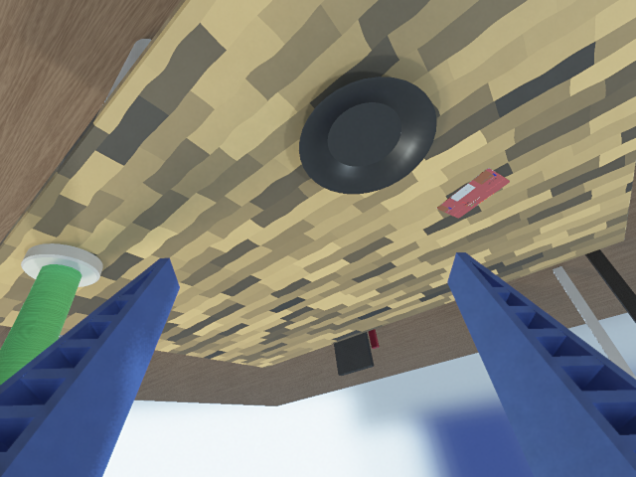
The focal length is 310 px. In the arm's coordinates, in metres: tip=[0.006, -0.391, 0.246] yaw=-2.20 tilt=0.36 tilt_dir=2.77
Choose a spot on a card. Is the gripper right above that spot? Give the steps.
Card: at (473, 193)
Going straight down, the gripper lands at: (281, 15)
Offset right in the image: about 0.247 m
Offset up in the image: about -0.222 m
Image right, in the arm's axes = (cos(yaw), sin(yaw)) = (cos(-2.20), sin(-2.20)) = (-0.589, -0.808)
Image up, in the arm's axes = (-sin(yaw), cos(yaw)) = (0.808, -0.589)
Move = offset right * image right + offset up * image up = 0.247 * (-0.589, -0.808) + (-0.222) * (0.808, -0.589) = (-0.325, -0.069) m
Goal = tip + move = (0.006, -0.391) + (-0.325, -0.069) = (-0.319, -0.460) m
Length of the move = sqrt((-0.325)^2 + (-0.069)^2) = 0.332 m
Lined up (within 0.02 m)? 0.332 >= 0.02, so no
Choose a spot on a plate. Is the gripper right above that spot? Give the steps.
Plate: at (368, 135)
Going straight down, the gripper lands at: (281, 15)
Offset right in the image: about 0.081 m
Offset up in the image: about -0.112 m
Image right, in the arm's axes = (cos(yaw), sin(yaw)) = (cos(-2.20), sin(-2.20)) = (-0.589, -0.808)
Image up, in the arm's axes = (-sin(yaw), cos(yaw)) = (0.808, -0.589)
Move = offset right * image right + offset up * image up = 0.081 * (-0.589, -0.808) + (-0.112) * (0.808, -0.589) = (-0.138, 0.001) m
Goal = tip + move = (0.006, -0.391) + (-0.138, 0.001) = (-0.132, -0.390) m
Length of the move = sqrt((-0.138)^2 + 0.001^2) = 0.138 m
Lined up (within 0.02 m)? 0.138 >= 0.02, so no
